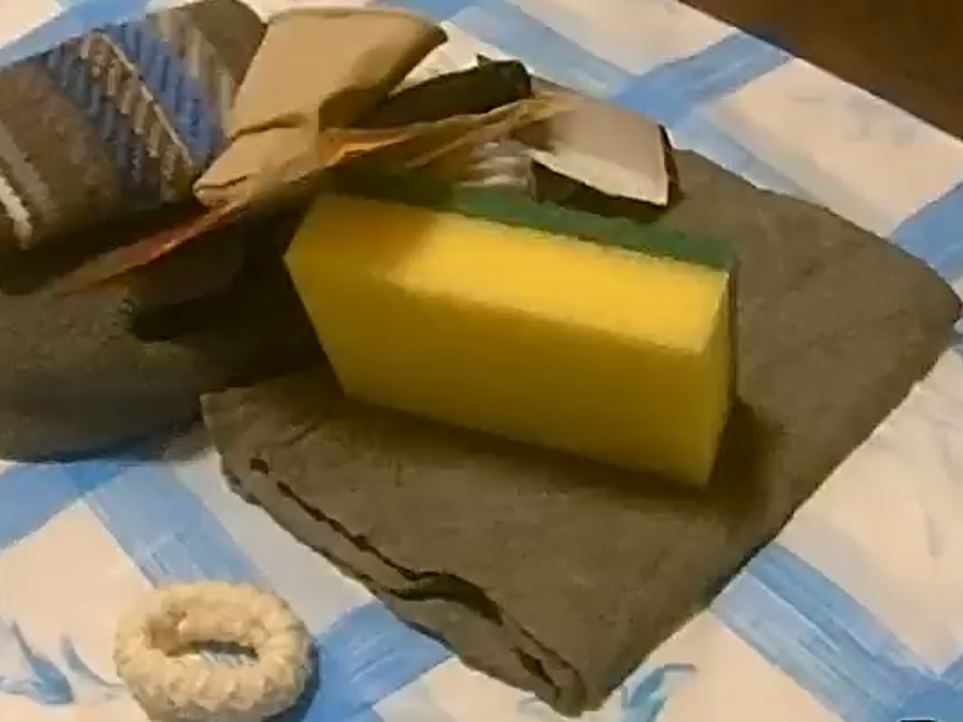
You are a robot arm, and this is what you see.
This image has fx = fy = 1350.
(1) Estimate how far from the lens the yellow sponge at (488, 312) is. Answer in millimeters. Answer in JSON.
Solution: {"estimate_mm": 332}
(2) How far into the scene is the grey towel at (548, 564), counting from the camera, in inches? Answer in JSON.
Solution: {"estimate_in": 13.6}
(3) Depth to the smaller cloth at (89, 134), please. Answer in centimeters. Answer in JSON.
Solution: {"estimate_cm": 44.7}
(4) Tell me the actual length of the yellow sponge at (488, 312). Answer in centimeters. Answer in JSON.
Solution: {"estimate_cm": 11.7}
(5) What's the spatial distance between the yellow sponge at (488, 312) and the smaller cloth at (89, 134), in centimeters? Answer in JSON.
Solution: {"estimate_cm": 18.8}
